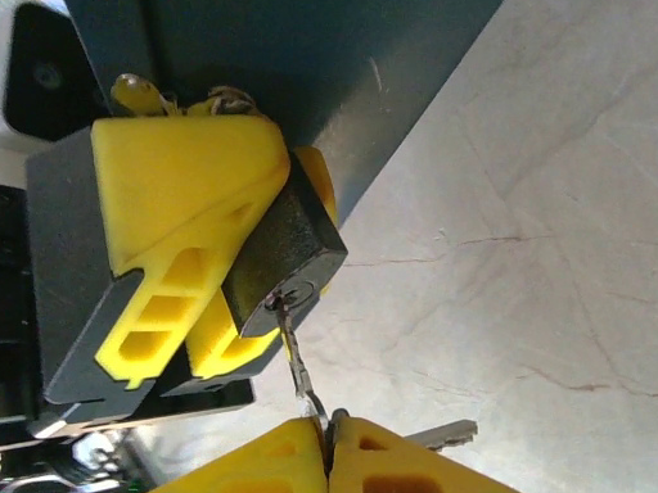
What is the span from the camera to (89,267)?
9.9 centimetres

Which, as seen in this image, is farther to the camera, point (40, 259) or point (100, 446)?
point (100, 446)

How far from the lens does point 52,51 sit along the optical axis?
156 mm

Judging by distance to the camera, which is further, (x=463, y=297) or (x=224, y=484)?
(x=463, y=297)

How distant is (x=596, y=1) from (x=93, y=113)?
16.4 cm

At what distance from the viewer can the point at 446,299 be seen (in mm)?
206

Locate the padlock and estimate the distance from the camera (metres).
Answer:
[291,252], 0.103 metres

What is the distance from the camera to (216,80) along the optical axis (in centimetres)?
11.0

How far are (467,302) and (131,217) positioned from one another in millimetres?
141

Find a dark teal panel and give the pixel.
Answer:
(297, 27)

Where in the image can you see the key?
(293, 358)

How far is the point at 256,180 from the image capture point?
3.94 inches

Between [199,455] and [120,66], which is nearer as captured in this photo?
[120,66]

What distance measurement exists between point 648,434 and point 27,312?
17.4cm

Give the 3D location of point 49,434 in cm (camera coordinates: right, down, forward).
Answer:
(-7.1, 4.8, 12.4)

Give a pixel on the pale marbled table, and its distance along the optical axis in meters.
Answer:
[581, 207], 0.163 meters

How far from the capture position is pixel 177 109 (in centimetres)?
11.1

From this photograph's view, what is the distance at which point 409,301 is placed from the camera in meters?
0.223

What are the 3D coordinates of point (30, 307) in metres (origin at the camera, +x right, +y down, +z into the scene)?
(-0.077, 0.016, 0.127)

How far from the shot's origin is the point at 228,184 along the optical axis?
0.098 m
